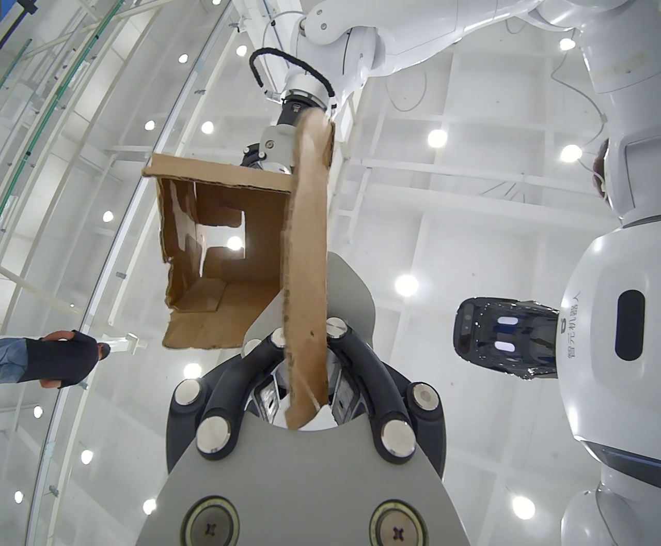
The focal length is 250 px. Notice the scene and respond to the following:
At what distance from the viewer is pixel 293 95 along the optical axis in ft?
0.98

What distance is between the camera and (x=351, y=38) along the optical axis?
0.28m

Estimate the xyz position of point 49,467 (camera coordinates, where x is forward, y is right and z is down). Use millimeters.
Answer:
(3617, -4275, 3292)

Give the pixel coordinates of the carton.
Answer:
(307,244)

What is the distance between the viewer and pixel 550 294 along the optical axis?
9.946 ft

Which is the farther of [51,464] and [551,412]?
[51,464]

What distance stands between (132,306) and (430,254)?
5011 millimetres

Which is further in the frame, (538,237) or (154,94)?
(154,94)

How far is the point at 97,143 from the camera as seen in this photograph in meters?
4.38

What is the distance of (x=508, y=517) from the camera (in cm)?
261.7

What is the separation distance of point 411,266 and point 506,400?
80.25 inches

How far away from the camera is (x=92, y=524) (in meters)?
4.06

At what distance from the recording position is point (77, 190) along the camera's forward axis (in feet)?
14.45

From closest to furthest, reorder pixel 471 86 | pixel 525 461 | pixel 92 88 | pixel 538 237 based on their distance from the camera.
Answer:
pixel 525 461
pixel 538 237
pixel 471 86
pixel 92 88

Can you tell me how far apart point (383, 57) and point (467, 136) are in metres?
4.29

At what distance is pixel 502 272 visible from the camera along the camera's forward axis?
3.20m

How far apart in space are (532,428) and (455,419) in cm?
89.9

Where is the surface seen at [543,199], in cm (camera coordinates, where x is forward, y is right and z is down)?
(321.7, 322.8, -92.1)
